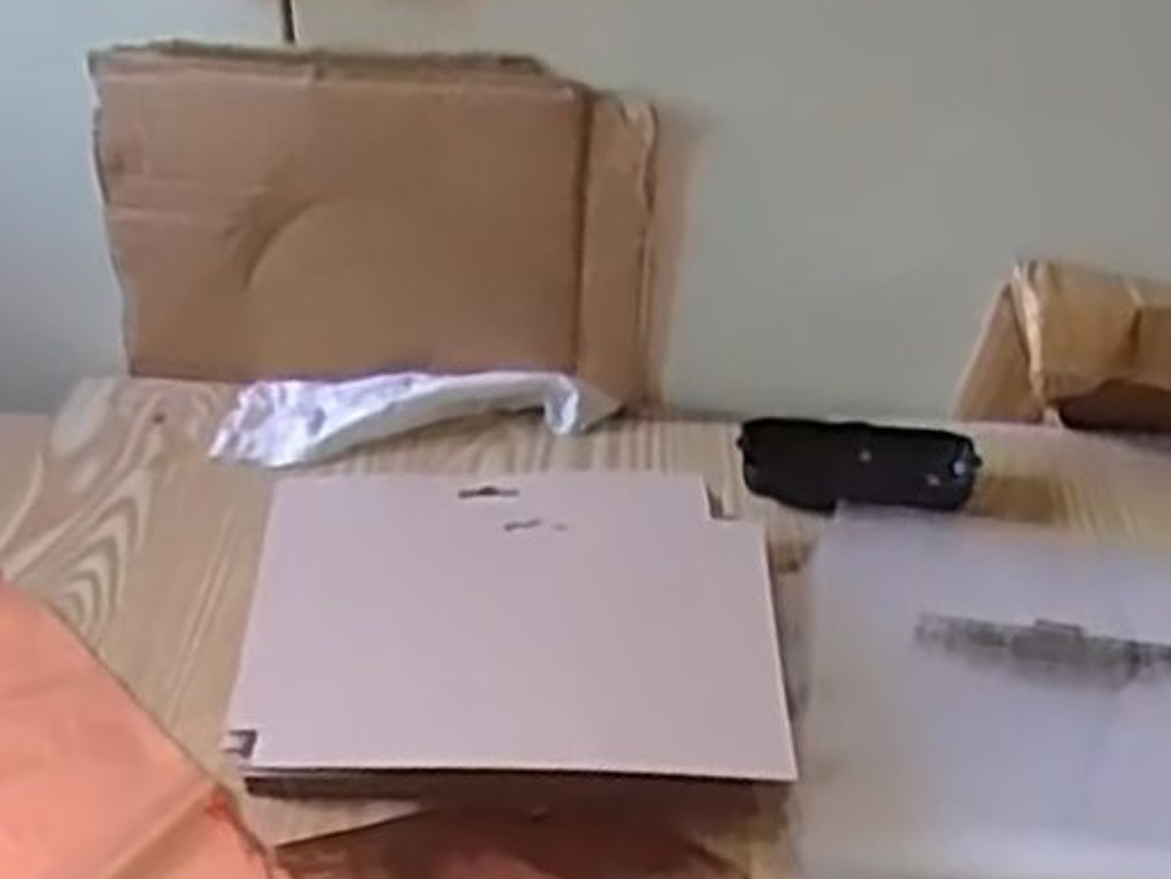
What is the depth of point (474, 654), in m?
0.619
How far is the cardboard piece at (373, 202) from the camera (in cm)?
79.4
